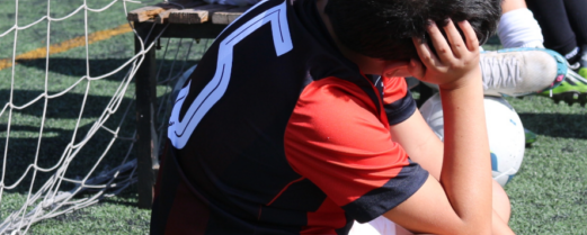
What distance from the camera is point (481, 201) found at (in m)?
3.34

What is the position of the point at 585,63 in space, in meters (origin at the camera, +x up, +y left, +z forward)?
(0.21, -1.14, 6.56)

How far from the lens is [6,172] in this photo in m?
5.91

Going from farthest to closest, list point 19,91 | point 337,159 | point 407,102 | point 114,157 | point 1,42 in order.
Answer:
point 1,42 → point 19,91 → point 114,157 → point 407,102 → point 337,159

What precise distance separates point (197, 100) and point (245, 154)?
21 cm

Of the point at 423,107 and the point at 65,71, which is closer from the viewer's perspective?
the point at 423,107

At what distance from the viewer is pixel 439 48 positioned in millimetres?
2967

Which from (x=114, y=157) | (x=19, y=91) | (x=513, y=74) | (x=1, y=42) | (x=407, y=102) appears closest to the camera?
(x=407, y=102)

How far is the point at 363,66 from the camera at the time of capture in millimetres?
3154

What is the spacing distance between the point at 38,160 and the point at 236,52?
296 centimetres

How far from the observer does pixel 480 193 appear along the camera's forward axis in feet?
11.0

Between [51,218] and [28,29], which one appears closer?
[51,218]

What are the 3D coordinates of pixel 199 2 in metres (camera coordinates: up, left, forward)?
(0.38, 0.31, 5.63)

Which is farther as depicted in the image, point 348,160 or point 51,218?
point 51,218

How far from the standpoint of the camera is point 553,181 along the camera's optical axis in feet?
18.4

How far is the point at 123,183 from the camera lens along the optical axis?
578cm

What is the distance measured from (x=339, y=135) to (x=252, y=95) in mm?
210

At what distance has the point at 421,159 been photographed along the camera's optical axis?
154 inches

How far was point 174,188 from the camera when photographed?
3504 mm

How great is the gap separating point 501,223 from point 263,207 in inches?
23.9

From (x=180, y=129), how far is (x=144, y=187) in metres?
1.85

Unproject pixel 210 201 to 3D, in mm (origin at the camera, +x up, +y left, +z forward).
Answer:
(-170, 167, 3416)

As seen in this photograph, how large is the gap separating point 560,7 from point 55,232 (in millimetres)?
2487
